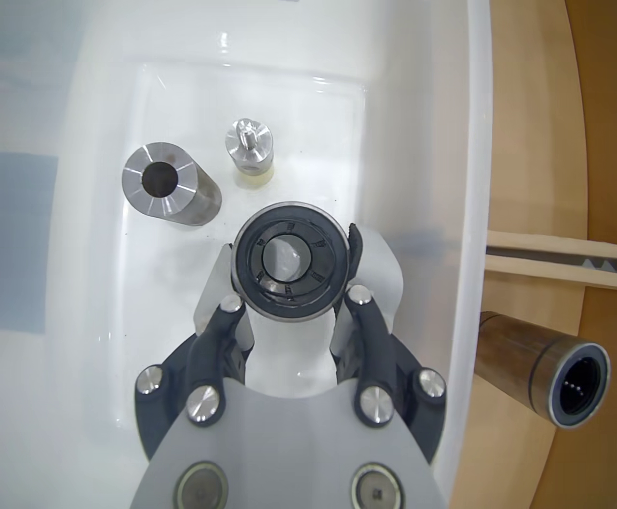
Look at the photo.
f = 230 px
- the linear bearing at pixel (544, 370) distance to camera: 11.3 cm
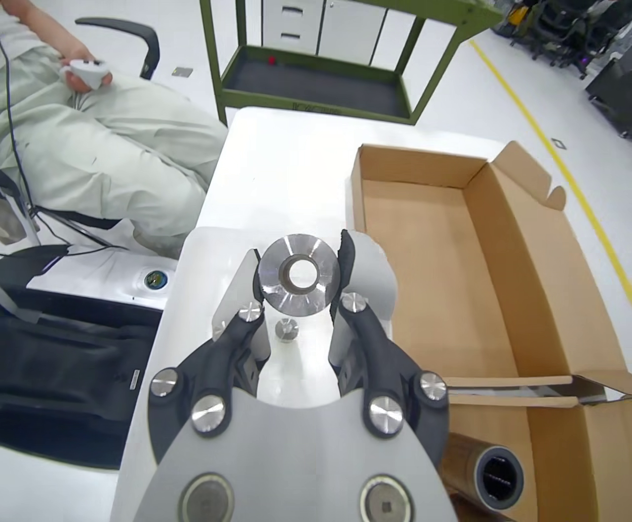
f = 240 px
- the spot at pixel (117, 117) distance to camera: 49.2 cm
